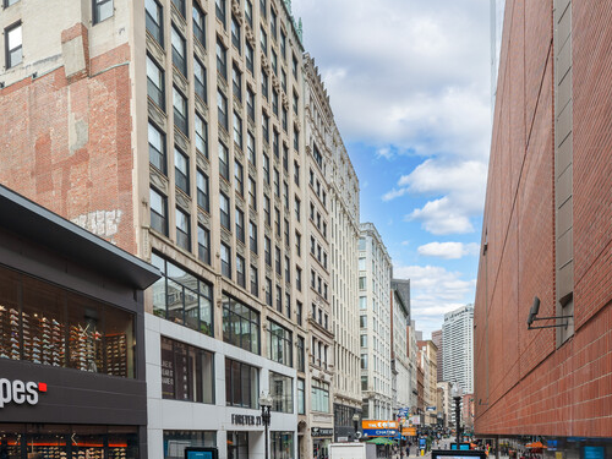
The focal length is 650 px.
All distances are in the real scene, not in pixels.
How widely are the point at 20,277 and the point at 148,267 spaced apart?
597 centimetres

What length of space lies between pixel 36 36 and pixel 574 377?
89.2 ft

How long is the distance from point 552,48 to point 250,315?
28347 millimetres

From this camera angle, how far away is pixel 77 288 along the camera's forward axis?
22698mm

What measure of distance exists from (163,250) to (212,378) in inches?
345

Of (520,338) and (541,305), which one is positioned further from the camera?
(520,338)

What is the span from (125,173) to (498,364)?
2716cm

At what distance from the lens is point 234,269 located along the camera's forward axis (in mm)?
38861

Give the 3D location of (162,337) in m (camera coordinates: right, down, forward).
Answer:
(-6.31, 4.72, 28.47)

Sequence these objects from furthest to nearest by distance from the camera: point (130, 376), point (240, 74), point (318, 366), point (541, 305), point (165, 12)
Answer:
point (318, 366) > point (240, 74) > point (165, 12) > point (130, 376) > point (541, 305)

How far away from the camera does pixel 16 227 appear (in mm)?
19562

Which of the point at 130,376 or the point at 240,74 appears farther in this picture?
the point at 240,74

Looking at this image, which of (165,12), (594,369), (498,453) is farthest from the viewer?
(498,453)

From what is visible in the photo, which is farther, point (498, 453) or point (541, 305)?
point (498, 453)

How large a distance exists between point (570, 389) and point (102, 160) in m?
20.8

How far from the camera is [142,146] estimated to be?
27.9 metres

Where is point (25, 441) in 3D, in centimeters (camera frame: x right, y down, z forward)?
(-830, 625, 1901)

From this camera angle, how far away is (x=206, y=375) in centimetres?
3342

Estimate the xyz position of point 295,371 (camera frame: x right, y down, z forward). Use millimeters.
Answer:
(-840, 11303, 51908)

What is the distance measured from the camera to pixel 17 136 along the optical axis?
3001 cm

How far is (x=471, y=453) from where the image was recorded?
15453 mm

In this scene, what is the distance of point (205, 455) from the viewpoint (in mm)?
18834

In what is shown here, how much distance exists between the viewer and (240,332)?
39326 millimetres
